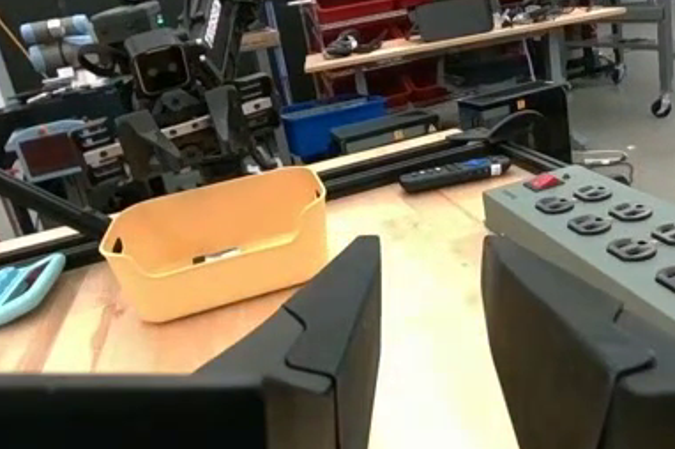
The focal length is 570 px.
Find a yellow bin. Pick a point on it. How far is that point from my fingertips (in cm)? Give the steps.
Where the fingertips would meet: pixel (434, 254), depth: about 10.9 cm
Yellow bin: pixel (174, 235), depth: about 60.0 cm
Forward = object depth - fingertip depth = 60.0 - 10.9 = 49.1 cm
Right of the fingertips: about -22.6 cm
Down from the fingertips: about 6.5 cm
Total distance = sqrt(forward^2 + right^2 + down^2) = sqrt(49.1^2 + (-22.6)^2 + 6.5^2) = 54.4 cm
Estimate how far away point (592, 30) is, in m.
4.040
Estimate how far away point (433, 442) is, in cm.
32.5
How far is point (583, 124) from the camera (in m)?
3.481
